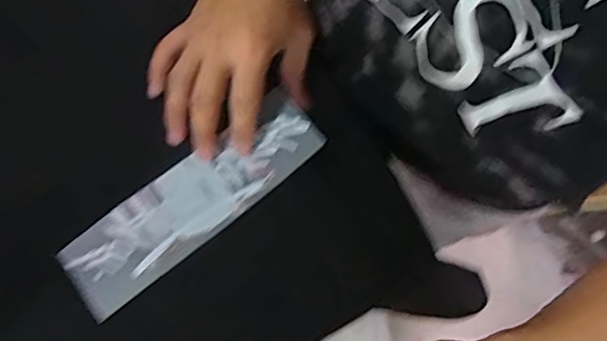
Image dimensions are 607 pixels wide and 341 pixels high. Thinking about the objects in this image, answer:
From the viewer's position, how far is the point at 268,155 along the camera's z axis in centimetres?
39.9

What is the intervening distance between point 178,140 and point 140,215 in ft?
0.210

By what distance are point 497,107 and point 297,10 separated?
0.161 meters

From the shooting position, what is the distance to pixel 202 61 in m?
0.370

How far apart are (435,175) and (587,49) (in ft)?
0.931

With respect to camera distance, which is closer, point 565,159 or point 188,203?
point 565,159

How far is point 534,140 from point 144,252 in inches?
10.95

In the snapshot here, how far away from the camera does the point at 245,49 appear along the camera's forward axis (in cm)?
35.7

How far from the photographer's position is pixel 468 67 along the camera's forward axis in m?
0.291

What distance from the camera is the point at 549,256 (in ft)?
3.458

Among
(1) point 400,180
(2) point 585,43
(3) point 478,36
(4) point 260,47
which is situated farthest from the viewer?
(1) point 400,180

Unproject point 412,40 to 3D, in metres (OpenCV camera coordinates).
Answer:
(0.067, -0.081, 0.316)

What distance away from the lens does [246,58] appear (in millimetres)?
358

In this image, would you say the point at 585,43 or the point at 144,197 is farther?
the point at 144,197

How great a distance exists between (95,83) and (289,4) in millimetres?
214

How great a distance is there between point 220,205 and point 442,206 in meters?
0.212

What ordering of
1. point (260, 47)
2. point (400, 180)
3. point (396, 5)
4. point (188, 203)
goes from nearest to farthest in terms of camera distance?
point (396, 5), point (260, 47), point (188, 203), point (400, 180)

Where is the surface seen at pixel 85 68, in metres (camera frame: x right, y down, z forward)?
(-0.198, -0.092, 0.461)

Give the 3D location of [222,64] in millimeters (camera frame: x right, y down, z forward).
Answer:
(-58, -76, 366)

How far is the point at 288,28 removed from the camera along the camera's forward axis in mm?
367

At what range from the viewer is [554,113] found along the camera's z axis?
0.251 metres

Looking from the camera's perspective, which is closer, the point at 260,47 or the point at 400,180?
the point at 260,47

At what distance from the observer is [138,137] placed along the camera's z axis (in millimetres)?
491
